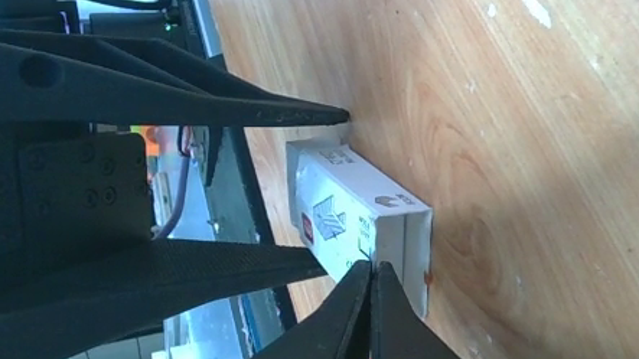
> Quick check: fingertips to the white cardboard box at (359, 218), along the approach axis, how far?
Approx. 0.5 inches.
